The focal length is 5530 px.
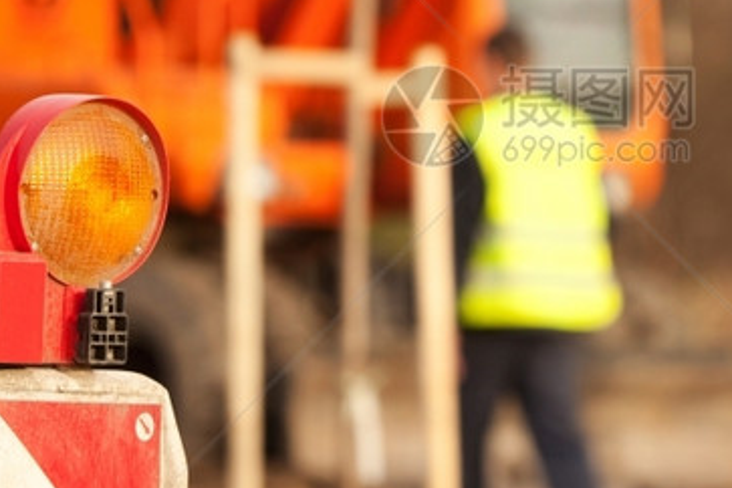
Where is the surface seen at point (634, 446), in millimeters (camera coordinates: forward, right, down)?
(24283, 1178, 890)

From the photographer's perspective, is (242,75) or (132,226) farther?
(242,75)

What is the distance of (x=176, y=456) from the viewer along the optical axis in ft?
22.0

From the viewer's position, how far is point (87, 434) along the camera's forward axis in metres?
6.56

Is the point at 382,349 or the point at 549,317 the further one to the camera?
the point at 382,349

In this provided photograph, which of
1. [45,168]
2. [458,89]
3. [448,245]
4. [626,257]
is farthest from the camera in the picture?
[626,257]

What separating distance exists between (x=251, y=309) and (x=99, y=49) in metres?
10.6

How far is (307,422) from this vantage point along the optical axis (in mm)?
24654

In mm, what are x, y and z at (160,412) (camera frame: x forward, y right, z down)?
(6685, -248, 203)

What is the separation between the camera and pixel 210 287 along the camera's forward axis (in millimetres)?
24575

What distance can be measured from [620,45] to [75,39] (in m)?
3.70

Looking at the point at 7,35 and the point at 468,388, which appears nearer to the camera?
the point at 468,388

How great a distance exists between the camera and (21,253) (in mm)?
6600

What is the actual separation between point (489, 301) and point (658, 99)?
107cm

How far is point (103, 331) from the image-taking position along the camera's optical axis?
6650mm

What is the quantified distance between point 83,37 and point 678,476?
3260 mm

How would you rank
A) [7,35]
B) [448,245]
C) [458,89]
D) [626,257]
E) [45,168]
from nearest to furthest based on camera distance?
[45,168]
[458,89]
[448,245]
[7,35]
[626,257]

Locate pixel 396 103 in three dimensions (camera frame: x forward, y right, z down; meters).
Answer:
(13.05, 0.07, -0.33)

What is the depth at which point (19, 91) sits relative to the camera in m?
24.2

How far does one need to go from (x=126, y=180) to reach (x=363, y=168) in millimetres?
7469

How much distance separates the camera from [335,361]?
24.8 metres

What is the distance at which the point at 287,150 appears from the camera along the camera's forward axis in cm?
2499

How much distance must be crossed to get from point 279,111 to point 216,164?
4.92ft
